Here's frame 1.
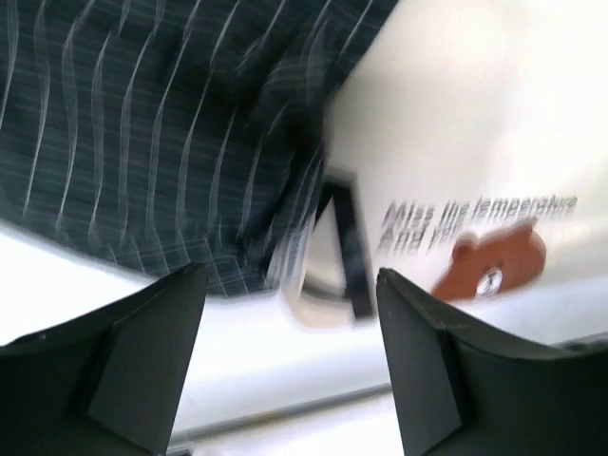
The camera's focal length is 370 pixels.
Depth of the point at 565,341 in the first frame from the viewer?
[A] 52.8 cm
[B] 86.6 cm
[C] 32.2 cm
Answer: A
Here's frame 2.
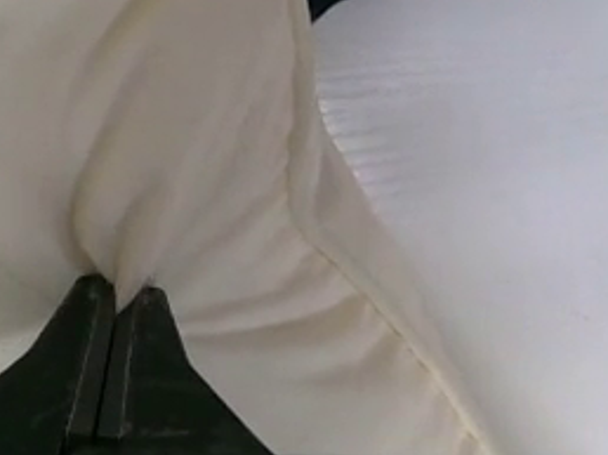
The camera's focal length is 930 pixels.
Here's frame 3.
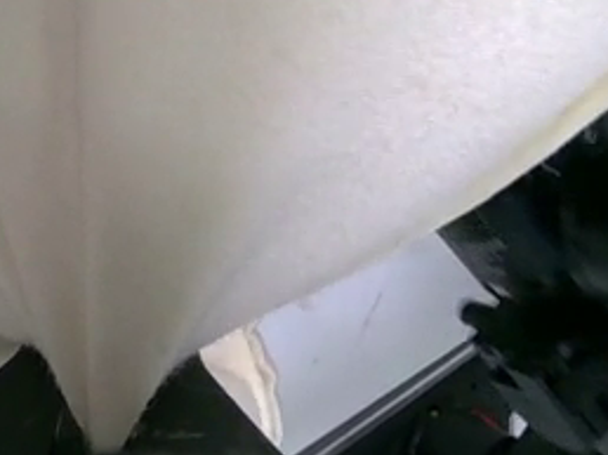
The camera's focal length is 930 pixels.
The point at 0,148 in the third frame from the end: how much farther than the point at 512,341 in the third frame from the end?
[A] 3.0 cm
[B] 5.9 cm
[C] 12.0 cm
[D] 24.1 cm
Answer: C
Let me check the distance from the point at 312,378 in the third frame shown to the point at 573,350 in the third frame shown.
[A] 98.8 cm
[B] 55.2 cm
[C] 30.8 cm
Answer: C
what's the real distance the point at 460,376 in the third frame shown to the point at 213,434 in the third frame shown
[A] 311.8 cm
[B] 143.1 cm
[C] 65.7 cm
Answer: C
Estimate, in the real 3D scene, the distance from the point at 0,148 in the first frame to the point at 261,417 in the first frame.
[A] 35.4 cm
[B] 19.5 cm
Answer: A
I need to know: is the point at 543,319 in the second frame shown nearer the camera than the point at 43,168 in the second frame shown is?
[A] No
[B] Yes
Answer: A
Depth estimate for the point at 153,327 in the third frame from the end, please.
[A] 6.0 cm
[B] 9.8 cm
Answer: B
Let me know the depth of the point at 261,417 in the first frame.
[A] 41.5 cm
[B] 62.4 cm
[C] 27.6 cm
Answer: A
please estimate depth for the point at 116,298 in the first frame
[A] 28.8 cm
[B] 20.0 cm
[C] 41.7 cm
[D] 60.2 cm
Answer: A
